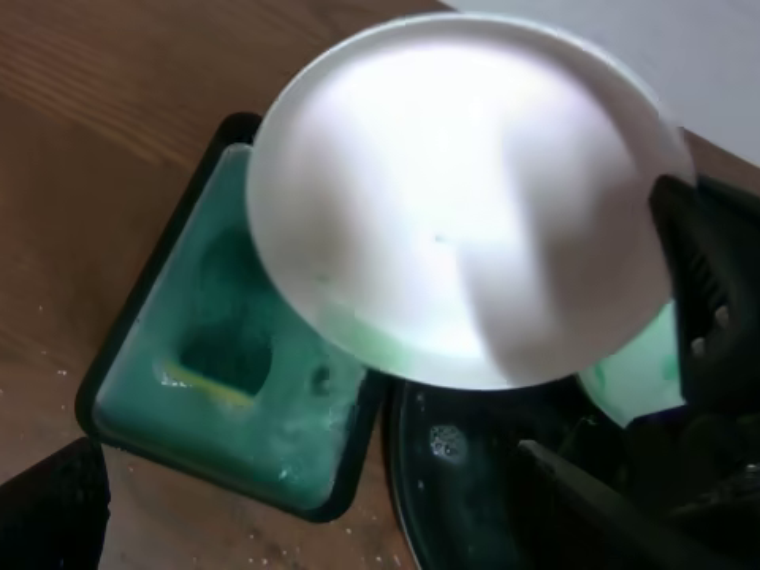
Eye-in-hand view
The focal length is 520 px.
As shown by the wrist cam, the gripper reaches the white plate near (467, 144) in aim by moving up.
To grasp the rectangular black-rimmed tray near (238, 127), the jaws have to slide left.
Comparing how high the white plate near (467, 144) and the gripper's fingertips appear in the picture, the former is higher.
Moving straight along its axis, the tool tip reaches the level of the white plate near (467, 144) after 5.7 inches.
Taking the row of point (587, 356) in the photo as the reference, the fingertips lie below it.
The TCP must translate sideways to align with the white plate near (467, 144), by 2.6 inches to the right.
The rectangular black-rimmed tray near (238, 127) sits 16.7 inches from the camera.
